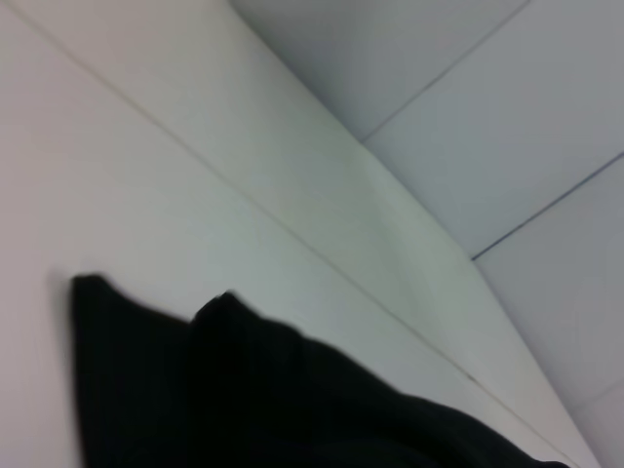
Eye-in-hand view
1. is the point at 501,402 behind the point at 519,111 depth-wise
no
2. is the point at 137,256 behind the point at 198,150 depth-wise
no
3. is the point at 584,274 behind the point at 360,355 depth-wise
yes
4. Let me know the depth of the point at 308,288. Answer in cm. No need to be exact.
42 cm
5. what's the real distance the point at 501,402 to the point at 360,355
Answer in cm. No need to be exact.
32 cm
